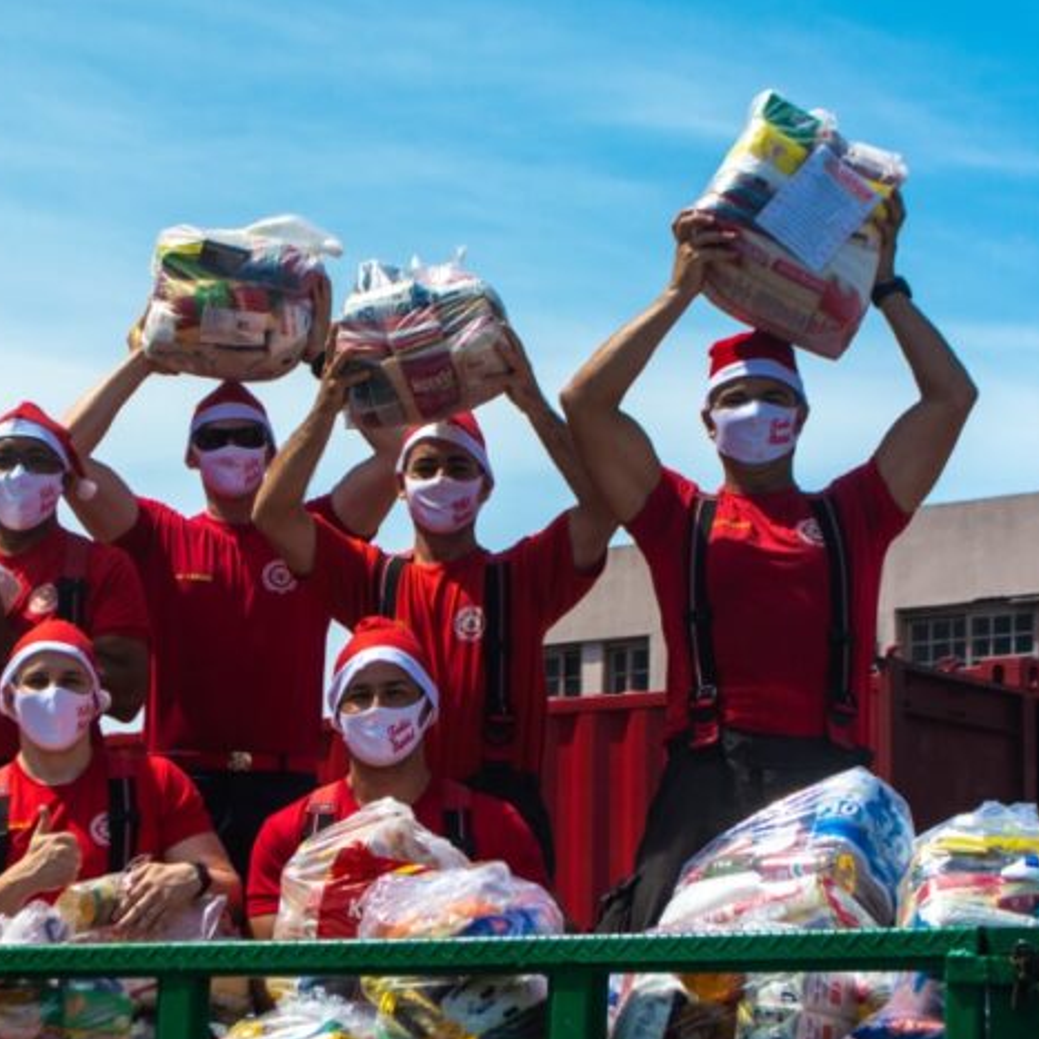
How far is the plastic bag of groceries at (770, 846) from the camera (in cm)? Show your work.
Edges: (683, 868), (909, 865)
True span ≈ 33.4 cm
Span in the image = √((909 − 683)² + (868 − 865)²) = 226 px
Focal length ≈ 2510 px
Distance = focal length × true span ÷ span in the image = 2510 × 33.4 ÷ 226 = 370.9 cm
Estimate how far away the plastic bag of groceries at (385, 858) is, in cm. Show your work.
Edges: (278, 939), (442, 836)
True span ≈ 34.9 cm
Span in the image = √((442 − 278)² + (939 − 836)²) = 194 px
Distance = focal length × true span ÷ span in the image = 2510 × 34.9 ÷ 194 = 451.5 cm
